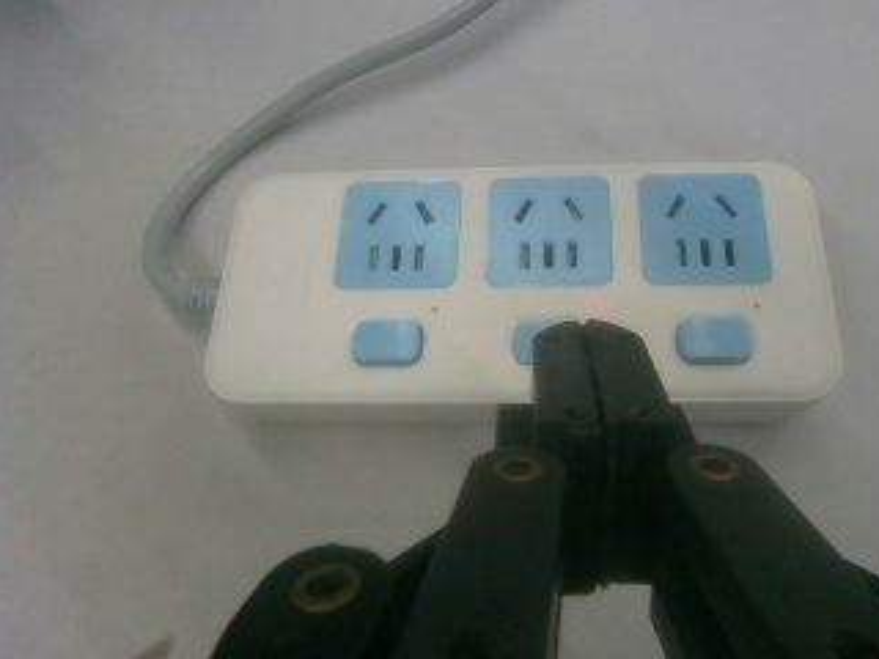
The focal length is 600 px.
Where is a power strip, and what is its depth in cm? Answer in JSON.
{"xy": [402, 273], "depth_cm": 16.3}
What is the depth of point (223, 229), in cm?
20.7
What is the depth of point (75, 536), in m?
0.17
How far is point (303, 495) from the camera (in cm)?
17.3
